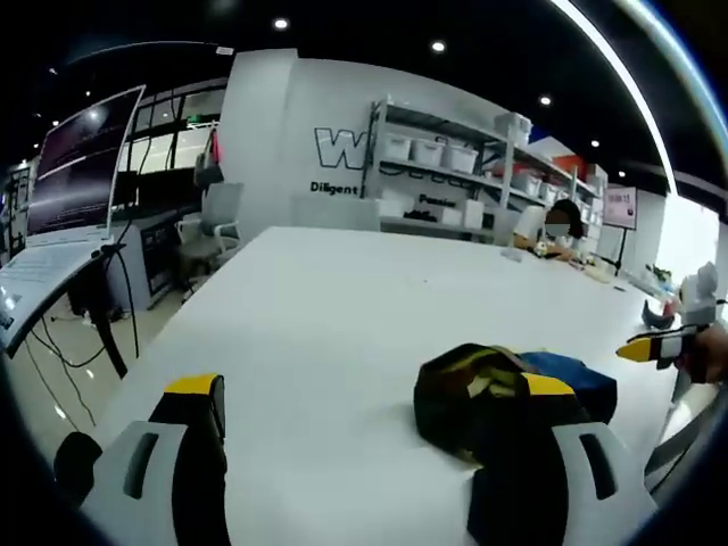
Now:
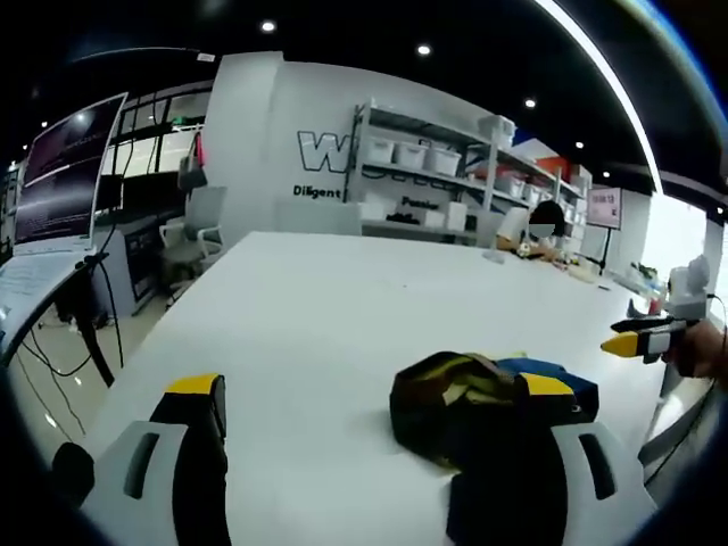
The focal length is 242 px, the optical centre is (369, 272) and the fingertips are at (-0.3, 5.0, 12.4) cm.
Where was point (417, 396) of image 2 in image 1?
[443, 388]
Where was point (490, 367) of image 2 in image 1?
[514, 360]
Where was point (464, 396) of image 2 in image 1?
[487, 389]
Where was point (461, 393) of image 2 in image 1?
[484, 386]
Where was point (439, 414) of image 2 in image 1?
[463, 407]
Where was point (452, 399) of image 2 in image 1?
[476, 392]
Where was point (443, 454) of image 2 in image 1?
[466, 448]
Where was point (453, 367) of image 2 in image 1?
[478, 360]
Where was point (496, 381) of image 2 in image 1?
[518, 375]
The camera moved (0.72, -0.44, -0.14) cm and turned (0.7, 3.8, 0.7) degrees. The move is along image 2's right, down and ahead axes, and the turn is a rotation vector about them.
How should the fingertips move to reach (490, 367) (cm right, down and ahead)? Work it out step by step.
In image 1: (514, 360)
Lens distortion: too large to triangulate
Depth by eye ≈ 18.7 cm
Right of the camera ≈ 11.0 cm
Down from the camera ≈ 8.7 cm
Offset = (right, down, depth) - fingertips = (11.0, 8.7, 18.7) - (-0.3, 5.0, 12.4) = (11.3, 3.7, 6.3) cm
Is that point where the fingertips would close? no
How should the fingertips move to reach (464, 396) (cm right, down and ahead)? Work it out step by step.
In image 1: (487, 389)
Lens distortion: too large to triangulate
Depth by eye ≈ 18.7 cm
Right of the camera ≈ 8.7 cm
Down from the camera ≈ 11.3 cm
Offset = (right, down, depth) - fingertips = (8.7, 11.3, 18.7) - (-0.3, 5.0, 12.4) = (9.0, 6.3, 6.3) cm
Is that point where the fingertips would close? no
